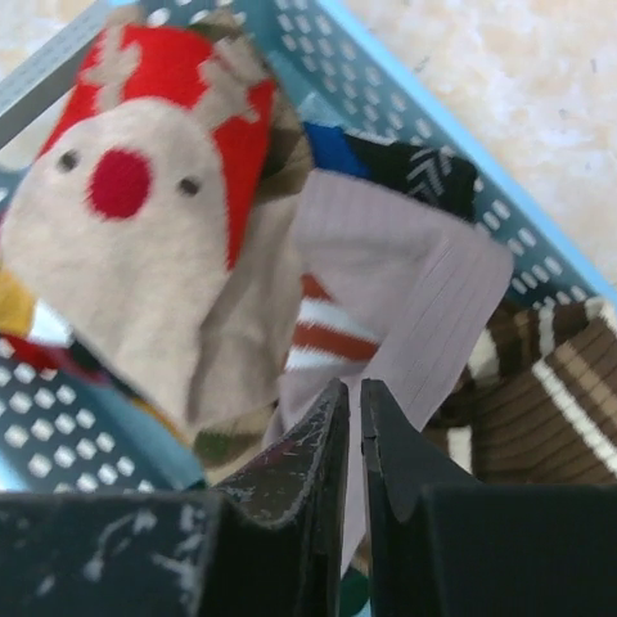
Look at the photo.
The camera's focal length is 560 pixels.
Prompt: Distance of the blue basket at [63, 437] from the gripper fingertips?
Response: 6.2 inches

